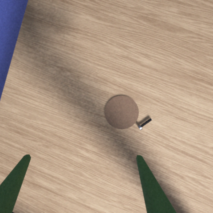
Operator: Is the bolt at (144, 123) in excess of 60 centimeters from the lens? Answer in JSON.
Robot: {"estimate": false}
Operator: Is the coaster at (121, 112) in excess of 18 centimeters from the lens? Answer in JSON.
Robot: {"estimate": true}
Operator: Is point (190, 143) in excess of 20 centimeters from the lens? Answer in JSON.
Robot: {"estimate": true}
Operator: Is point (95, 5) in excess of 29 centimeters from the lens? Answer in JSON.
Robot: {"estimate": true}
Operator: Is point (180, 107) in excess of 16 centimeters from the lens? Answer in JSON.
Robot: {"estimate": true}
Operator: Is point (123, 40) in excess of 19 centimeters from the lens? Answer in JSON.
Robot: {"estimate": true}
